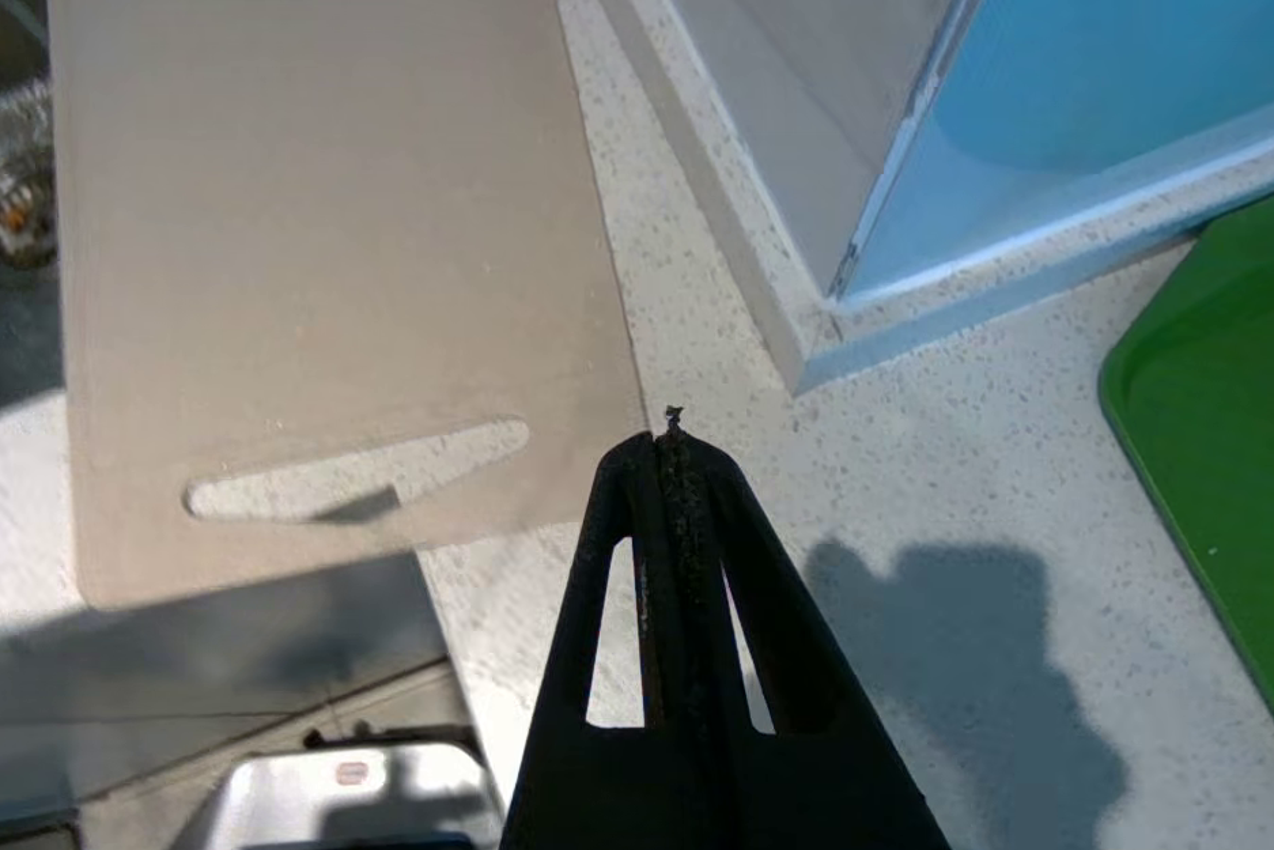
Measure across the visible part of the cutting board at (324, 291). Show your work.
Real span ≈ 25.7 cm
Opposite edges: (64, 304), (618, 278)
Span in pixels = √((618 - 64)² + (304 - 278)²) = 555 px
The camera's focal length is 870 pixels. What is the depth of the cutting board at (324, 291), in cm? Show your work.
Distance = focal length · real span / span in pixels = 870 · 25.7 / 555 = 40.3 cm
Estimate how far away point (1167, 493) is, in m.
0.345
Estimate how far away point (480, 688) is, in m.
0.351
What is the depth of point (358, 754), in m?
0.973
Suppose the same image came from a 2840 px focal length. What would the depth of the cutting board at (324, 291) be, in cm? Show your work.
Distance = focal length · real span / span in pixels = 2840 · 25.7 / 555 = 131.5 cm
